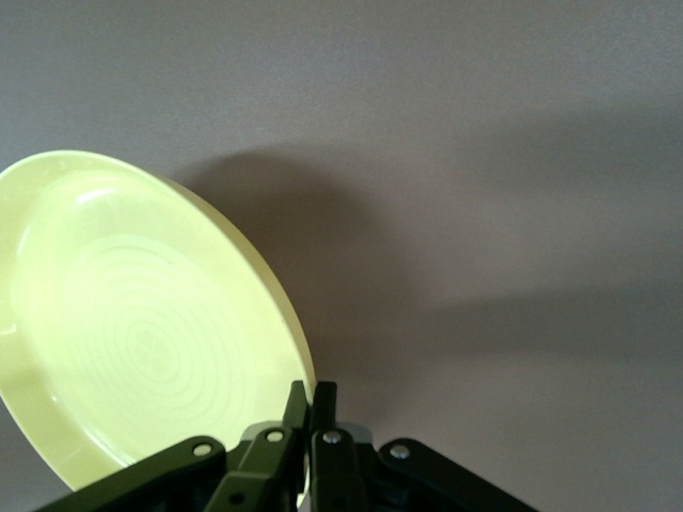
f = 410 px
(1) Find the plate. Give the pixel, then the depth in millimeters. Don't guess: give "can't see it" if it isn't shown.
Solution: (138, 321), 186 mm
(2) Range to pixel (272, 192), in millimeters? A rough figure will do.
Solution: 218 mm.
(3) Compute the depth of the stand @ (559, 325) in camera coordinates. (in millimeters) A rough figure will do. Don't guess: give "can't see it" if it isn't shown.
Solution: can't see it
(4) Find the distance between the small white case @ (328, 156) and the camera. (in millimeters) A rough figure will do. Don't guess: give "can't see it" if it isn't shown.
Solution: can't see it
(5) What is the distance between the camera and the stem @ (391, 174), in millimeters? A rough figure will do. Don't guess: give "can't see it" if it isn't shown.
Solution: can't see it
